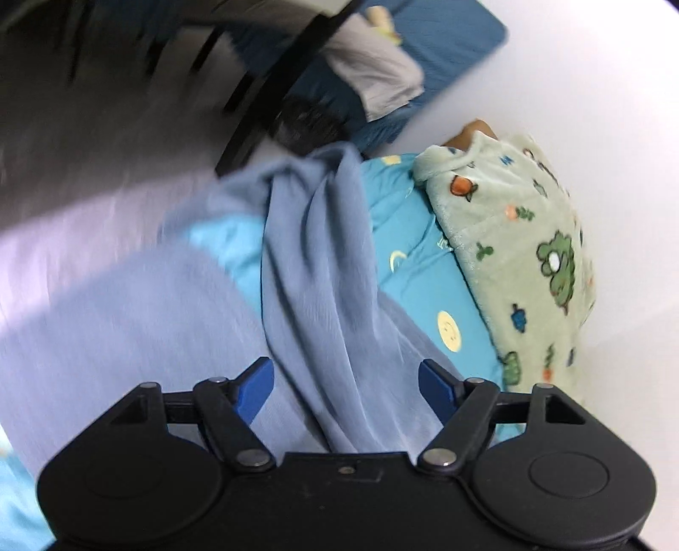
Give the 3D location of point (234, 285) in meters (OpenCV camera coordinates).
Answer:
(-0.103, -0.005, 0.277)

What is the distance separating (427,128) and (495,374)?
91.9cm

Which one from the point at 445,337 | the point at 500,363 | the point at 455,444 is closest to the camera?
the point at 455,444

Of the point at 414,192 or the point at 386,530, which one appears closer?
the point at 386,530

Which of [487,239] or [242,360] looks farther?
[487,239]

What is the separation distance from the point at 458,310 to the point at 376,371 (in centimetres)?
28.1

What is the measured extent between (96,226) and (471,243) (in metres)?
0.781

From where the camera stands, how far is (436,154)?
556 mm

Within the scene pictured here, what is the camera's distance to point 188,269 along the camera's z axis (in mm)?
250

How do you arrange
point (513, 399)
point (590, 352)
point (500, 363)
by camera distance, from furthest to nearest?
point (590, 352), point (500, 363), point (513, 399)

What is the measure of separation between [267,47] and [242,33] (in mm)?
119

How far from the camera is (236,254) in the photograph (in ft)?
0.941

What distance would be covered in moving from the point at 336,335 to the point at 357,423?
0.078m

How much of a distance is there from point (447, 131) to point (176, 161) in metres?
0.910

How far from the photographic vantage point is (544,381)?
0.569 m

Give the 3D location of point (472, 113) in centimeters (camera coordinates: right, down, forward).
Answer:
(44.4, -63.2, 93.2)

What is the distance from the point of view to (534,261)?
57.9cm

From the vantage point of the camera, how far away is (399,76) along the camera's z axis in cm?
63.4

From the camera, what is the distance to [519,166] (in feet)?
2.171

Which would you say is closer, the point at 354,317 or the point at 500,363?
the point at 354,317

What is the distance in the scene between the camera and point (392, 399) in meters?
0.297

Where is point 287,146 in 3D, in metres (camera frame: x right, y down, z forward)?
(-0.144, -0.347, 0.693)

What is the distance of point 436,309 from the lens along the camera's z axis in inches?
18.95
